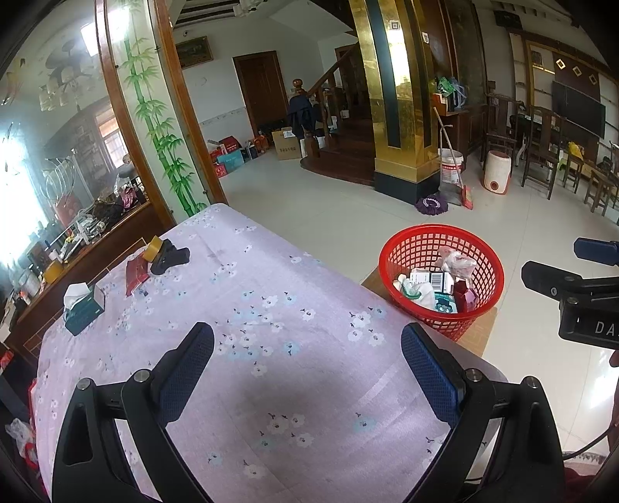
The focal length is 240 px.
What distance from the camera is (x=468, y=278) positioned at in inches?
12.46

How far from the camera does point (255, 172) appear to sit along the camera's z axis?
10.951ft

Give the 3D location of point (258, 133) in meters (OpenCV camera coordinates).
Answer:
(-1.000, -2.477, 4.237)

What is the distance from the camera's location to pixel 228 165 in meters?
3.739

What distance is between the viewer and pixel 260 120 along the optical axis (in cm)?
415.5

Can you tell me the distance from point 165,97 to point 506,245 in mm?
2233

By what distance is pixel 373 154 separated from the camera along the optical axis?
7.724ft

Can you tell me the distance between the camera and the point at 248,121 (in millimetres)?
4007

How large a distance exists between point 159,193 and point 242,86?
4.164 meters

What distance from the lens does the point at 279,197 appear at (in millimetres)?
2506

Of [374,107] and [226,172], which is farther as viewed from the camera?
[226,172]

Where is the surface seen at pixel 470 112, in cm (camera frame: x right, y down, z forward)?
(214.7, -192.3, 215.2)

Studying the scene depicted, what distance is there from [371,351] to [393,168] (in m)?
1.933

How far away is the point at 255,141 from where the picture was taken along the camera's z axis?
4.047 m

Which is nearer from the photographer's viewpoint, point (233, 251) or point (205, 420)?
point (205, 420)

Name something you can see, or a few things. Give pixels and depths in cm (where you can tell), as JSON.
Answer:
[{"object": "tissue box", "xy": [83, 308]}, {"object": "lilac floral tablecloth", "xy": [271, 294], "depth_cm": 38.9}, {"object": "red packet", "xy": [135, 275], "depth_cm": 50.6}, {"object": "red plastic basket", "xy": [402, 248], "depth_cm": 40.1}]

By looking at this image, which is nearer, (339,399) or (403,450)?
(403,450)

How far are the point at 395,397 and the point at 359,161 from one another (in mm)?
2584
